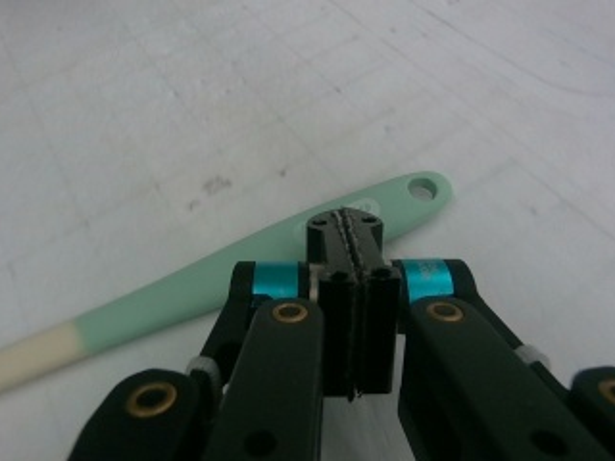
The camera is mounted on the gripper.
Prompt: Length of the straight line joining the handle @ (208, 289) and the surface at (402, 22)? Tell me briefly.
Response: Roughly 13.3 cm in a straight line.

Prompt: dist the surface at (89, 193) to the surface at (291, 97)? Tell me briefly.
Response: Straight line: 7.5 cm.

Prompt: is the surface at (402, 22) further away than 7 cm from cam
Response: yes

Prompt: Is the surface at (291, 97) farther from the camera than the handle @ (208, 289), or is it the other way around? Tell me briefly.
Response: the surface at (291, 97)

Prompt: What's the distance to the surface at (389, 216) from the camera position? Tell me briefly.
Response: Approximately 11.3 cm.

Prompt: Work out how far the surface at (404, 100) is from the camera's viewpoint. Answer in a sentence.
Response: I'd estimate 14.3 cm.

